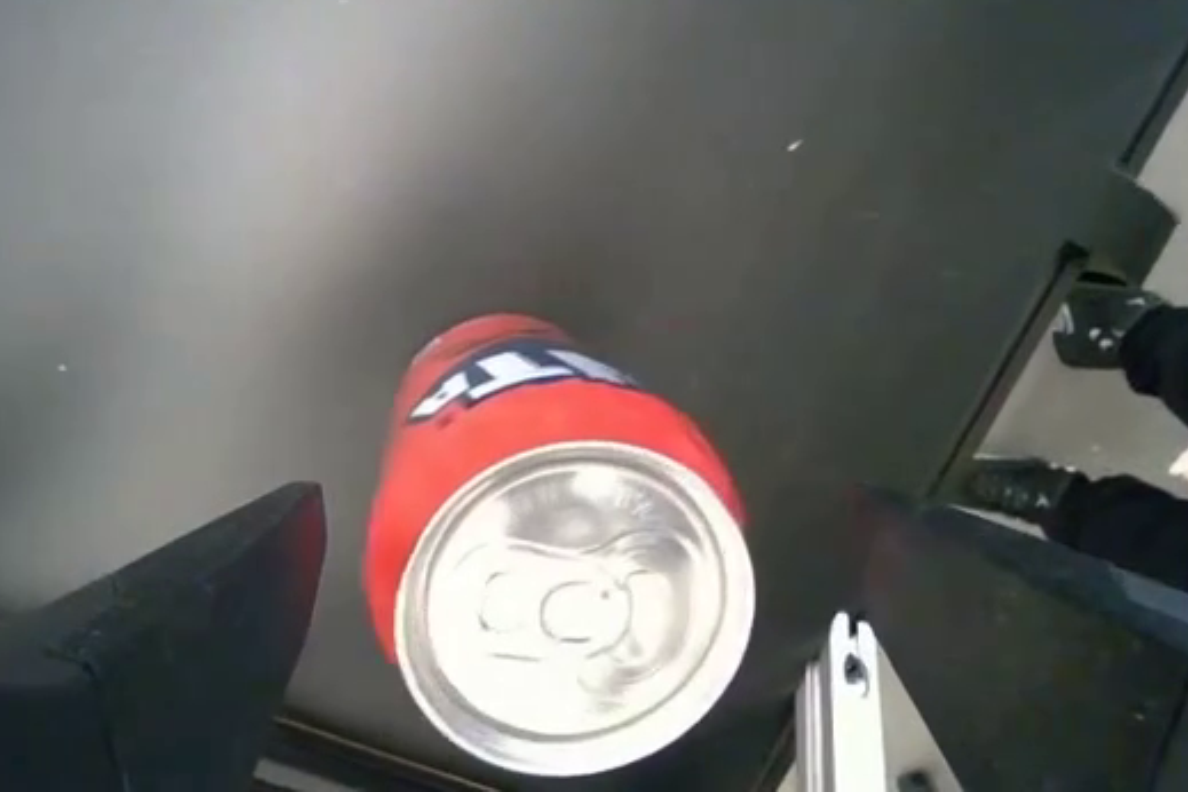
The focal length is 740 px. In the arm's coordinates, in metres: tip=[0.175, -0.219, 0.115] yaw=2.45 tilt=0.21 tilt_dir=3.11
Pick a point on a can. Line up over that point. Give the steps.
Can: at (561, 566)
Going straight down, the gripper lands at: (578, 517)
Error right in the image ≈ -0.003 m
Error up in the image ≈ -0.004 m
Image right, in the arm's axes = (cos(yaw), sin(yaw)) = (cos(2.45), sin(2.45)) = (-0.770, 0.638)
Image up, in the arm's axes = (-sin(yaw), cos(yaw)) = (-0.638, -0.770)
Move = error right · image right + error up · image up = -0.003 · (-0.770, 0.638) + (-0.004) · (-0.638, -0.770) = (0.005, 0.001) m
Target = tip + move = (0.175, -0.219) + (0.005, 0.001) = (0.180, -0.218) m
Distance to move = √(0.005² + 0.001²) = 0.005 m
Already lined up (within 0.02 m)? 0.005 < 0.02, so yes
